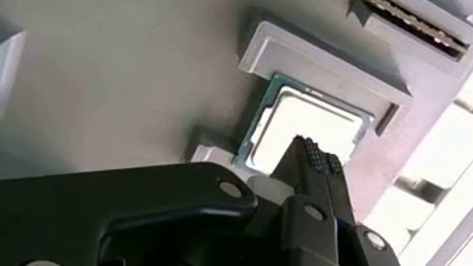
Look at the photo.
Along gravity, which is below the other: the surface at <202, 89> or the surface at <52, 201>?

The surface at <202, 89>

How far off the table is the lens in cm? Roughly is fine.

18 cm

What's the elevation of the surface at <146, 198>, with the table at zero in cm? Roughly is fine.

10 cm

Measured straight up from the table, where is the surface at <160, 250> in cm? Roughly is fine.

10 cm

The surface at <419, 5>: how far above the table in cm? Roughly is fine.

2 cm

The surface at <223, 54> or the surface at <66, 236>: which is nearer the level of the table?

The surface at <223, 54>

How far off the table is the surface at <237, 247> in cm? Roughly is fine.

10 cm

